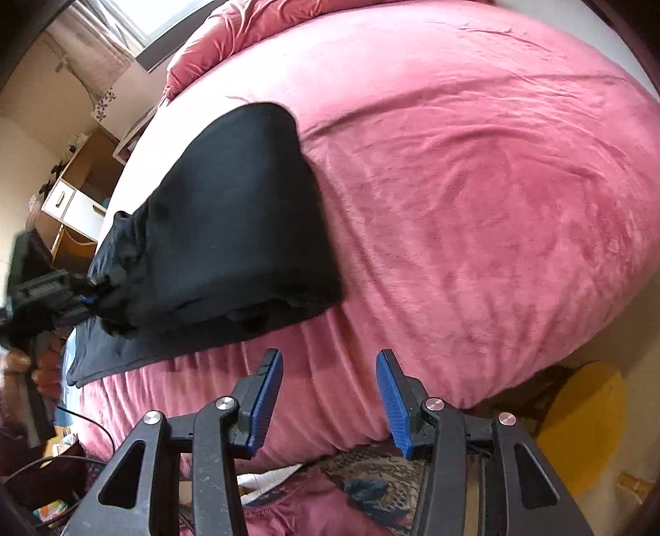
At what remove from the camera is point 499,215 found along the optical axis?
0.436ft

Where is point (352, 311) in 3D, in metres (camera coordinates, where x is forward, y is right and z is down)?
(0.147, 0.014, 0.014)

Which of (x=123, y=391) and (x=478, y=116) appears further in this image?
(x=123, y=391)

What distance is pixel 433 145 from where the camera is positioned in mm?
165

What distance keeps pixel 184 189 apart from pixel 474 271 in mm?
206

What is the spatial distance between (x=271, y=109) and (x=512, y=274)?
204 millimetres

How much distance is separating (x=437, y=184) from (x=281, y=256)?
4.59 inches

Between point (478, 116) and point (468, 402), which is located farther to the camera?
point (478, 116)

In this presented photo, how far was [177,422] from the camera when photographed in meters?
0.066

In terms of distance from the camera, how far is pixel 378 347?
0.135 metres

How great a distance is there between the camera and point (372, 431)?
126 mm

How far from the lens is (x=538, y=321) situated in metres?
0.103

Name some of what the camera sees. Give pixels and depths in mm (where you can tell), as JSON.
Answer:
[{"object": "pants", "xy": [231, 223]}, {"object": "pink blanket", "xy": [474, 186], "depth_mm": 144}, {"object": "round yellow stool", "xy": [586, 425]}]

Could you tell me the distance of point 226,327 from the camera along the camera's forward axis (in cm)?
15.5

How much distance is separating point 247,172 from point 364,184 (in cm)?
8.3

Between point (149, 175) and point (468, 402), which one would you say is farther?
point (149, 175)

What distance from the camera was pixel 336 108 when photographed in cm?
21.8

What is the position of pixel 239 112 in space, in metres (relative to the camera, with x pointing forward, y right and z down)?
(0.157, -0.070, -0.138)
